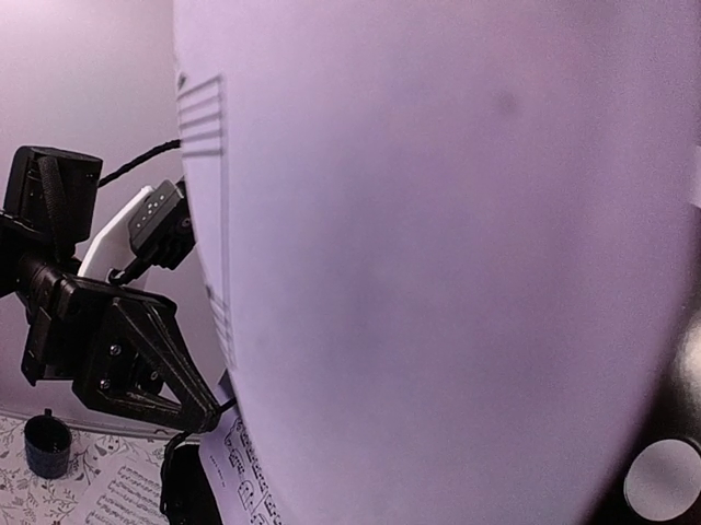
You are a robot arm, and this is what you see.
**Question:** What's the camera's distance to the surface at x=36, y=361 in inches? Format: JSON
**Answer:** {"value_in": 5.8}

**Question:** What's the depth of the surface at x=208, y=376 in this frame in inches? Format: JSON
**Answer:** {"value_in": 31.1}

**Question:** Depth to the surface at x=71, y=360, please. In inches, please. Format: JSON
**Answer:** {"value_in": 6.6}

